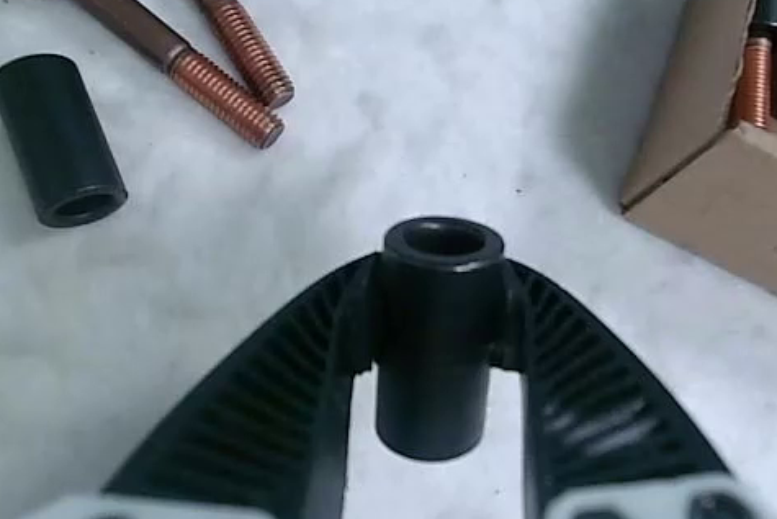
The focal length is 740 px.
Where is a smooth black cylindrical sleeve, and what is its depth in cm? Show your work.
Pixel: (67, 166)
Edges: (26, 56), (88, 221)
Span in the image = √((88 − 26)² + (221 − 56)²) = 176 px
Actual span ≈ 3.6 cm
Depth = focal length × actual span ÷ span in the image = 740 × 3.6 ÷ 176 = 15.1 cm
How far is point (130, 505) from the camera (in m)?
0.08
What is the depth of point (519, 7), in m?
0.20
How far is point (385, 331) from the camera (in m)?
0.12
